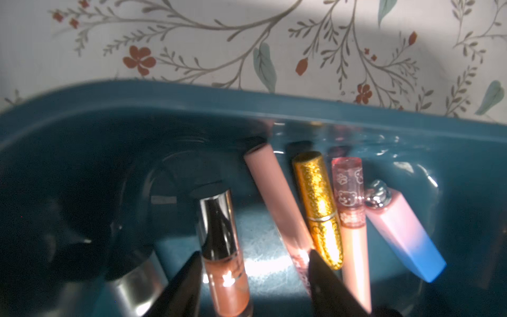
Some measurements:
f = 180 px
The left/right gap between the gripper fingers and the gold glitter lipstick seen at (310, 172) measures 3.1 cm right.
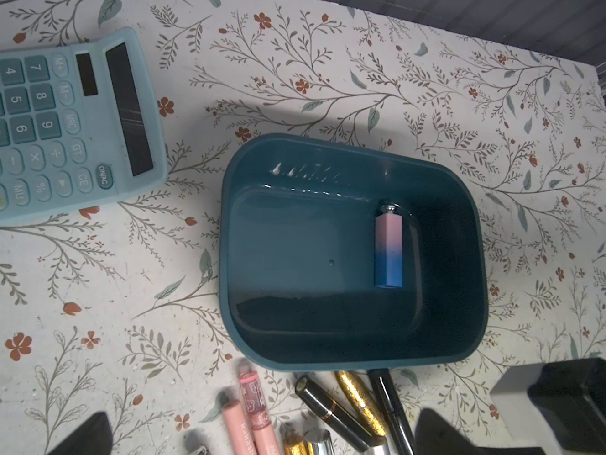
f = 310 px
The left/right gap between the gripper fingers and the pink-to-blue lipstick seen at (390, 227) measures 12.8 cm right.
